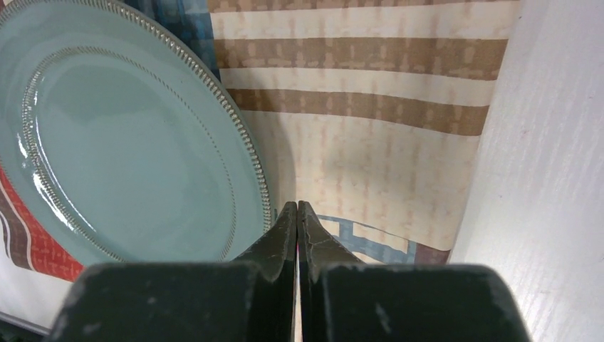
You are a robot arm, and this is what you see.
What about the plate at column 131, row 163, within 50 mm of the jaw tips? no
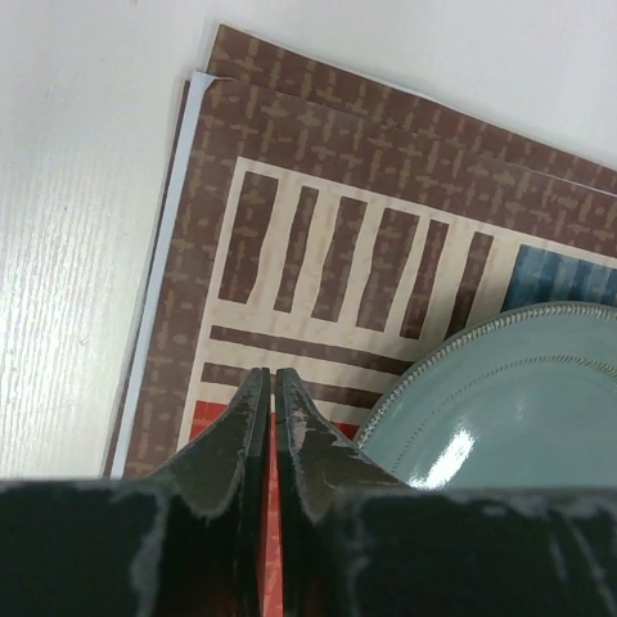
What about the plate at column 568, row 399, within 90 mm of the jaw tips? no
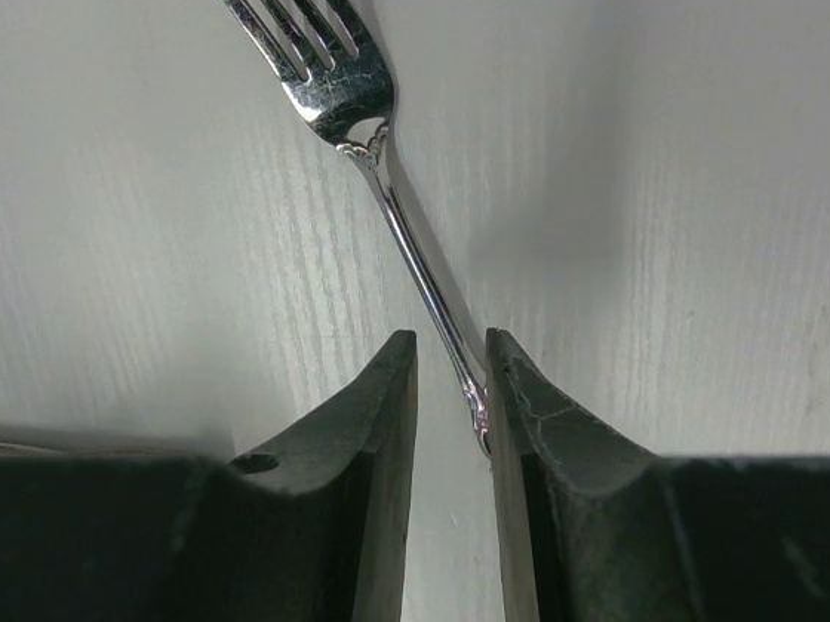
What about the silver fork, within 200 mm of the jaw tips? yes
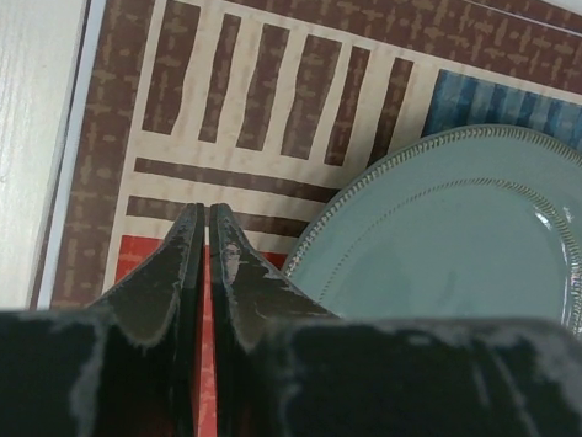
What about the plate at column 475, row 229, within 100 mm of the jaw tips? no
